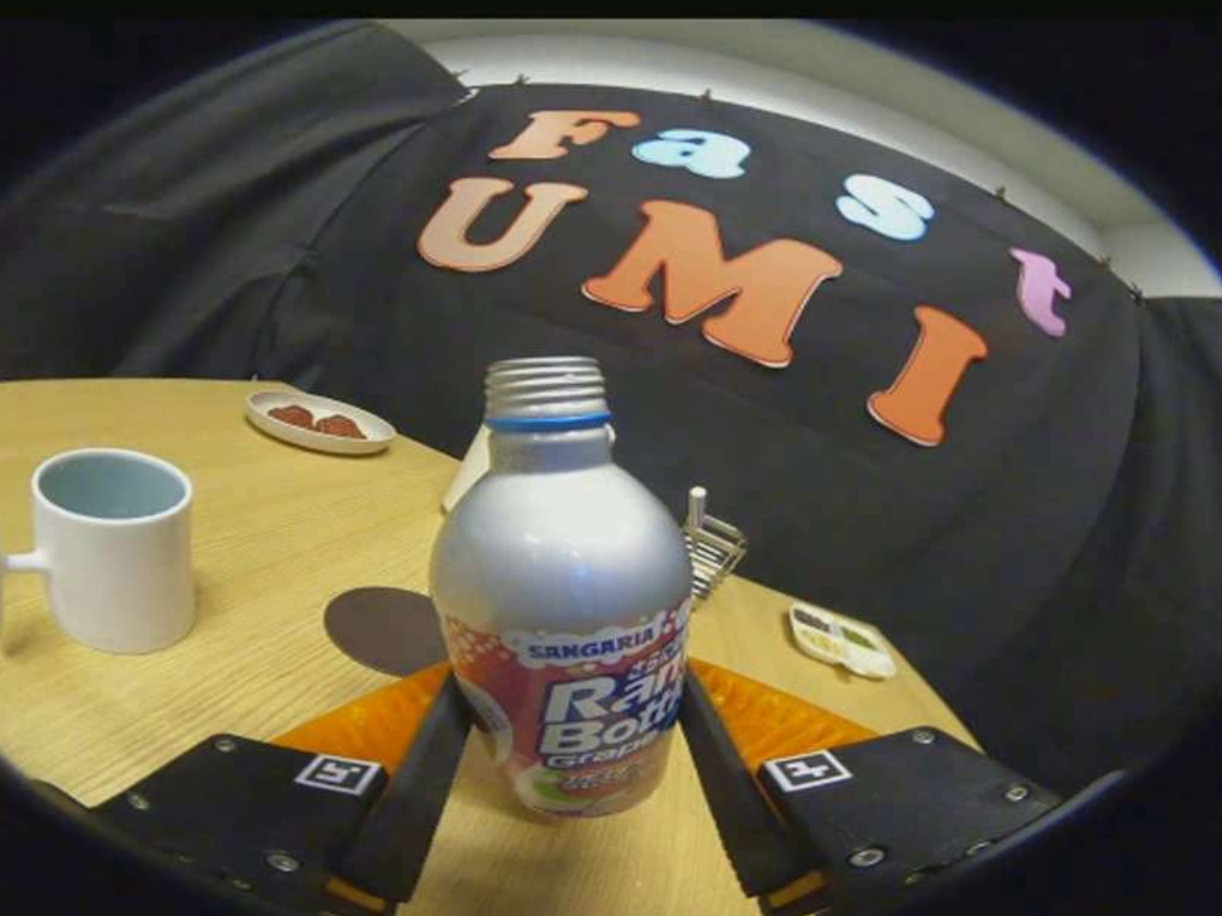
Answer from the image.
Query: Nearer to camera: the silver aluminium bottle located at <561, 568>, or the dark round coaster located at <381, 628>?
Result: The silver aluminium bottle.
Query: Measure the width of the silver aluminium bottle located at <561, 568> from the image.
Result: 5.9 cm.
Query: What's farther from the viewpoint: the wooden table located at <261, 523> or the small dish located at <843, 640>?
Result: The small dish.
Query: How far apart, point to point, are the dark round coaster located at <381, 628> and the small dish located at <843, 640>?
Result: 56.9 cm.
